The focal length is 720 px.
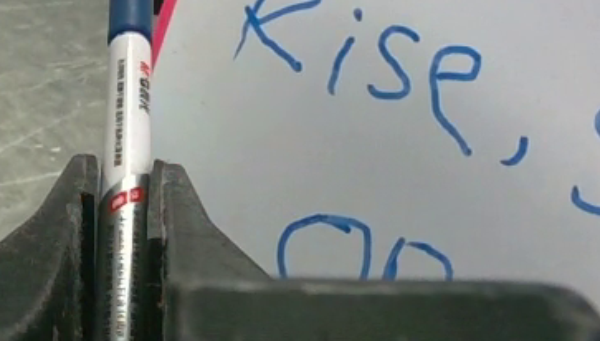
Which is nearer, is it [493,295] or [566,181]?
[493,295]

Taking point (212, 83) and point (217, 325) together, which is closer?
point (217, 325)

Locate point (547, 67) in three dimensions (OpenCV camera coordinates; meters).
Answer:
(0.090, -0.039, 0.283)

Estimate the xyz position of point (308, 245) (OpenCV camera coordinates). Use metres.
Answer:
(0.002, 0.031, 0.307)

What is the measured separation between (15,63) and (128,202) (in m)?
0.48

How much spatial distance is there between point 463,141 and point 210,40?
0.11m

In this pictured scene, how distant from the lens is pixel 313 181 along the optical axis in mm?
306

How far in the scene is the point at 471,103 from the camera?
0.29 m

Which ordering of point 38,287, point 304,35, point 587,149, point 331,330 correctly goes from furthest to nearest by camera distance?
point 304,35
point 587,149
point 38,287
point 331,330

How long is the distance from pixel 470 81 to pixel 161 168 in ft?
0.58

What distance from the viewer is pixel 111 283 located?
117 millimetres

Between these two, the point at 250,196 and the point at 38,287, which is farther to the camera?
the point at 250,196

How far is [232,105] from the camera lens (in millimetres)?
313

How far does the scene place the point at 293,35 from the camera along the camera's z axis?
30.5 cm

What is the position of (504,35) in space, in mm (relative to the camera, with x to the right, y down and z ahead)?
(76, -52, 286)

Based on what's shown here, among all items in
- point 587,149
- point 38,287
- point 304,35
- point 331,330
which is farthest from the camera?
point 304,35

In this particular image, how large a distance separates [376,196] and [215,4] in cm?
10.7

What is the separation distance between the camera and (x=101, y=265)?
0.12m

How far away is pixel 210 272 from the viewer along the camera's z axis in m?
0.09

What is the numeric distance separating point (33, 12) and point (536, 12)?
1.562 ft

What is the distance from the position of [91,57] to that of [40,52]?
0.04 meters

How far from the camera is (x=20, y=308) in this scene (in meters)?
0.08

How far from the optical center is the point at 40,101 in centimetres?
52.9
